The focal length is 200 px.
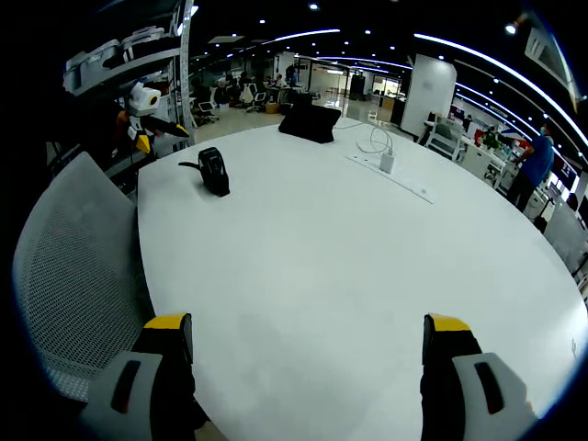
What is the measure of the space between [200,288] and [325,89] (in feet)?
21.224

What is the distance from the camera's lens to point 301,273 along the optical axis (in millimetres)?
257

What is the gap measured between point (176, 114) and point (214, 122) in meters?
3.094

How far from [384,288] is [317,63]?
6.826 meters

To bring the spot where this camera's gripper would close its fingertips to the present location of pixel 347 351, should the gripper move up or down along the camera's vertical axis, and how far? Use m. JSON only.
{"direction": "down", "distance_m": 0.078}

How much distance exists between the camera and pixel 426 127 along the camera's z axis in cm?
251.7

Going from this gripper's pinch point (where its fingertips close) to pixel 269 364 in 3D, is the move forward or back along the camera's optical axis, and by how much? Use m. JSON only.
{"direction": "forward", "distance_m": 0.041}

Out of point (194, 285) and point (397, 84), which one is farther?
point (397, 84)

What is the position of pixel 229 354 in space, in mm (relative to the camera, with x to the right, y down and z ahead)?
(-78, 139, 169)

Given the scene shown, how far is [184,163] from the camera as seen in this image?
0.489m

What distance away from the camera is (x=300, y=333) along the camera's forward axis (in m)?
0.197

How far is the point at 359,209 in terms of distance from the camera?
0.374 meters

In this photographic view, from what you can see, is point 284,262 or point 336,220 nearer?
point 284,262

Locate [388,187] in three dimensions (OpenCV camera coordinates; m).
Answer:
(0.217, -0.095, 0.449)

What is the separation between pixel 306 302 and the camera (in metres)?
0.226

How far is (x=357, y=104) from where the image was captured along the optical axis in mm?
4907

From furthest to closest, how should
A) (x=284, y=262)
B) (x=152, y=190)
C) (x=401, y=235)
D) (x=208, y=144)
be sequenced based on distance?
(x=208, y=144) > (x=152, y=190) > (x=401, y=235) > (x=284, y=262)

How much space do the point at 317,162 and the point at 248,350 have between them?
0.475 meters

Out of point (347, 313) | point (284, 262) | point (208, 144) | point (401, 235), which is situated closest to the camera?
point (347, 313)

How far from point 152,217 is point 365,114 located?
5.570 m

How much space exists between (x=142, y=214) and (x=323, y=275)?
39.5 cm

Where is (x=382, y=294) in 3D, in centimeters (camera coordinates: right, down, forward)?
(11.0, 9.3, 23.7)

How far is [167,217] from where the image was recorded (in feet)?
1.056

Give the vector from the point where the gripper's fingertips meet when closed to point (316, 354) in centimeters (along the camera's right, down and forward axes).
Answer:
(1.3, 7.7, 5.3)

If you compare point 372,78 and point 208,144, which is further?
point 372,78

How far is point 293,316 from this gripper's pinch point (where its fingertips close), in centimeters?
9.8

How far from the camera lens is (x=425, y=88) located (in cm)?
320.9
